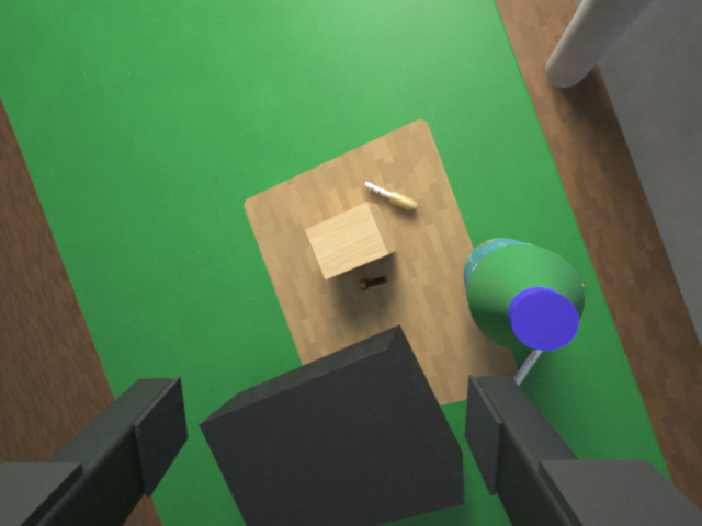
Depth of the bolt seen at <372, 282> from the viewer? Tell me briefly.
Looks like 0.374 metres.
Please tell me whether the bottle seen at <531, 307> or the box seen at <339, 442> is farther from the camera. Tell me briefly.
I think the box.
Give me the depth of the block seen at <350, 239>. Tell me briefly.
0.333 metres.
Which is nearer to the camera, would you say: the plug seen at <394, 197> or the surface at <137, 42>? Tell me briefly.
The plug seen at <394, 197> sits closer.
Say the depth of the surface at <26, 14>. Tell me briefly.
0.471 metres, roughly.
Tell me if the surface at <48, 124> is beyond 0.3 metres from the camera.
yes
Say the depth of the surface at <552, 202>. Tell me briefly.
0.330 metres.
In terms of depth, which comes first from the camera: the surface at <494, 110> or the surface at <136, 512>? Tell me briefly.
That would be the surface at <494, 110>.
